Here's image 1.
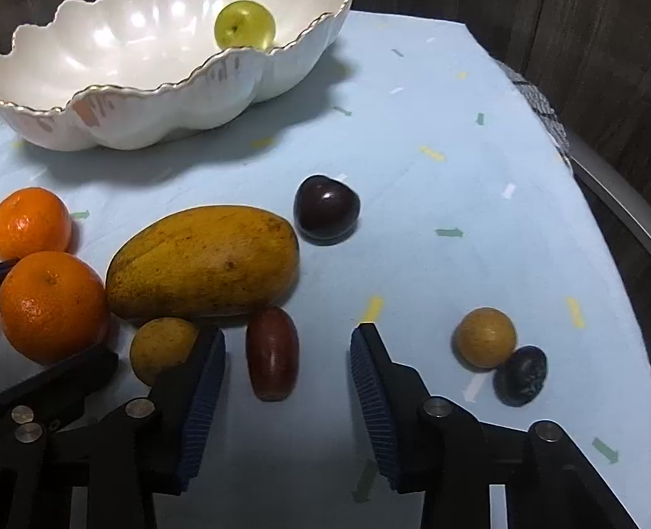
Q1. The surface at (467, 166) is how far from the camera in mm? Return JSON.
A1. {"value_mm": 204}

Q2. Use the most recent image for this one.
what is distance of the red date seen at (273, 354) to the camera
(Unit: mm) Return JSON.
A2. {"value_mm": 125}

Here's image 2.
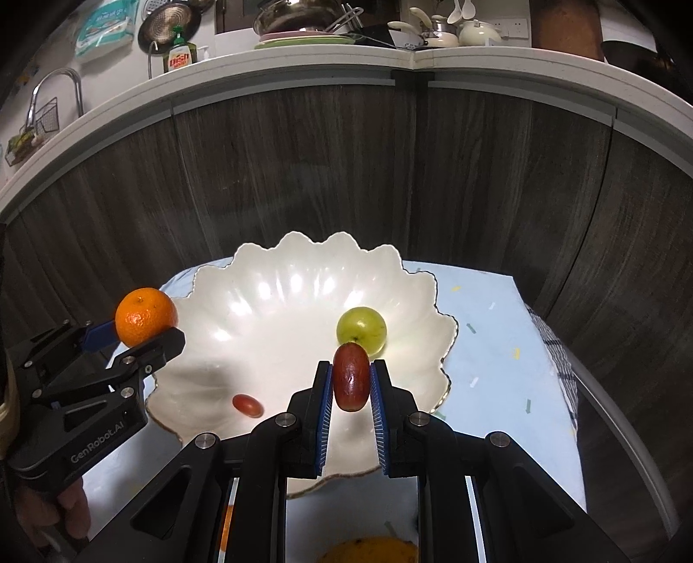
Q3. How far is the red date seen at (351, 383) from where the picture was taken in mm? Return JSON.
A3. {"value_mm": 113}

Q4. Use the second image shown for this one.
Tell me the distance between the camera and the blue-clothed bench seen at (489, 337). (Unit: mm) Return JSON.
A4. {"value_mm": 272}

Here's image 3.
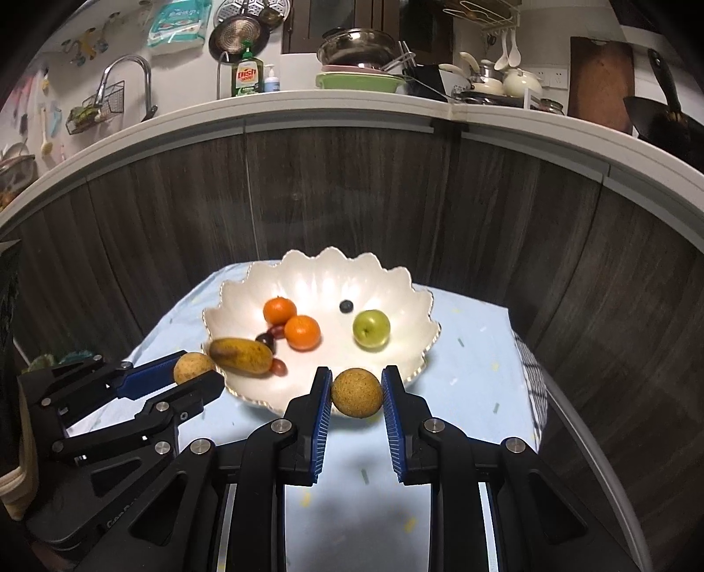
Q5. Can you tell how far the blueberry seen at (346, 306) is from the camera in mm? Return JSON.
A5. {"value_mm": 396}

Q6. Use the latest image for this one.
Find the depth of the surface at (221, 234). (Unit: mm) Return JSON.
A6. {"value_mm": 519}

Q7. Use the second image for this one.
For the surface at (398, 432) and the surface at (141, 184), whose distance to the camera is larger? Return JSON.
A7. {"value": "surface at (141, 184)"}

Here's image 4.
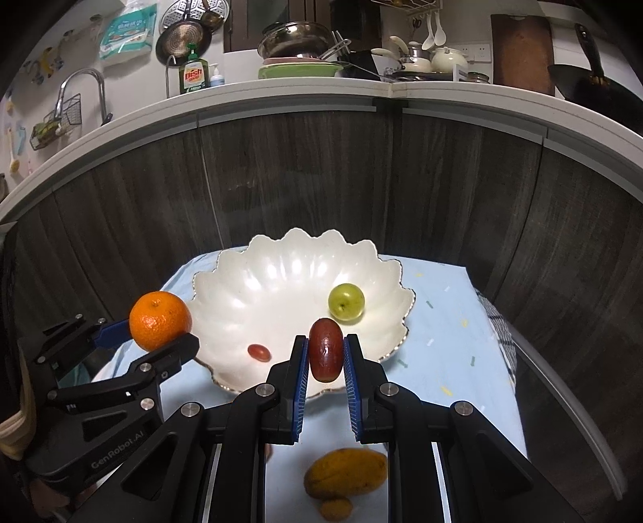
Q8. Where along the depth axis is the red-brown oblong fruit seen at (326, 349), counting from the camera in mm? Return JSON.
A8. {"value_mm": 113}

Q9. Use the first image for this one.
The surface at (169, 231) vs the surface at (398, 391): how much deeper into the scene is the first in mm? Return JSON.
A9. {"value_mm": 42}

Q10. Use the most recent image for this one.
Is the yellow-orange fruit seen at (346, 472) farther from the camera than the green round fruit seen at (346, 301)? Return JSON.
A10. {"value": false}

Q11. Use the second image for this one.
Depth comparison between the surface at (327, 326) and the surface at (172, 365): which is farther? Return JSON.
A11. {"value": "surface at (327, 326)"}

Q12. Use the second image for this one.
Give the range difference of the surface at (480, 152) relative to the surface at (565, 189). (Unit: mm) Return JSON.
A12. {"value_mm": 106}

